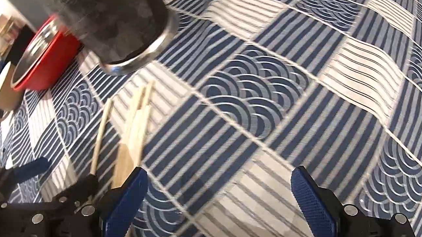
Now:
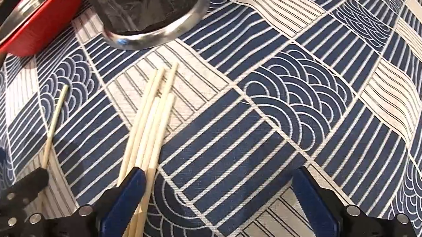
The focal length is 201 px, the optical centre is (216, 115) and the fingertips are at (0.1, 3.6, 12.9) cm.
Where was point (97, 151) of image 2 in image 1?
[99, 157]
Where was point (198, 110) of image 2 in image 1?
[167, 115]
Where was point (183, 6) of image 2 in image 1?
[152, 32]
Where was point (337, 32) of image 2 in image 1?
[298, 23]
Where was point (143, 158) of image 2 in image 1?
[130, 158]
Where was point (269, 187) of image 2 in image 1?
[226, 173]
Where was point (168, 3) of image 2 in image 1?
[139, 33]
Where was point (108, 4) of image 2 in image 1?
[93, 43]
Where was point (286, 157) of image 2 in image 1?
[241, 146]
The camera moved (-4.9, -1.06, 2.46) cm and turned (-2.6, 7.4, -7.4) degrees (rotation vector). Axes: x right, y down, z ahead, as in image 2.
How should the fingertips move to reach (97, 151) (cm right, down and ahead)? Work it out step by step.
In image 1: (99, 157)
Lens distortion: too large to triangulate
Estimated depth ~ 13.0 cm
Right of the camera ~ -8.9 cm
Down from the camera ~ 2.6 cm
From the fingertips = (right, down, depth) - fingertips = (-8.9, 2.6, 13.0) - (0.1, 3.6, 12.9) = (-9.0, -1.0, 0.1) cm
If I closed now, would that point be between the fingertips? no
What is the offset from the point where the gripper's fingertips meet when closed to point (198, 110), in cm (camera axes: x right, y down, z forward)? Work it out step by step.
In image 1: (167, 115)
Lens distortion: small
Corrected for the turn = (167, 115) rotated by (2.6, -7.4, 7.4) degrees = (139, 97)
Disparity in x = 139 - 198 = -59 px
Pixels from centre = 139 - 216 = -77 px
Depth = (focal length * move right - pixels from centre * move ahead) / disparity = (201 * (-4.9) - (-77) * 2.46) / (-59) = (-984.9 - (-189.42)) / (-59) = -795.48 / (-59) = 13.5 cm
Right of the camera = (x - centre x) * depth / focal length = (198 - 216) * 13.5 / 201 = -1.2 cm
Down from the camera = (y - centre y) * depth / focal length = (110 - 115) * 13.5 / 201 = -0.3 cm
From the fingertips = (right, down, depth) - fingertips = (-1.2, -0.3, 13.5) - (0.1, 3.6, 12.9) = (-1.3, -3.9, 0.6) cm
If I closed now, would that point be between the fingertips? no
